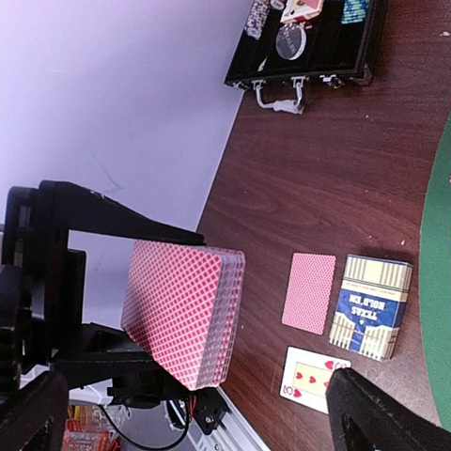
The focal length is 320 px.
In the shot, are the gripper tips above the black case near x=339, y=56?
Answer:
No.
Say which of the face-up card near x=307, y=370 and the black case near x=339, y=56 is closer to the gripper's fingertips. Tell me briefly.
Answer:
The face-up card.
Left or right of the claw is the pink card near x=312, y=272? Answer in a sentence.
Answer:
It's right for the pink card near x=312, y=272.
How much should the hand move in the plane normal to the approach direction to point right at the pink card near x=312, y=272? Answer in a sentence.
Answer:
Move the gripper 13.5cm to the right and 10.3cm down.
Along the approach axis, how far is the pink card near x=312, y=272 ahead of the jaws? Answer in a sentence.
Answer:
It's 23.3cm.
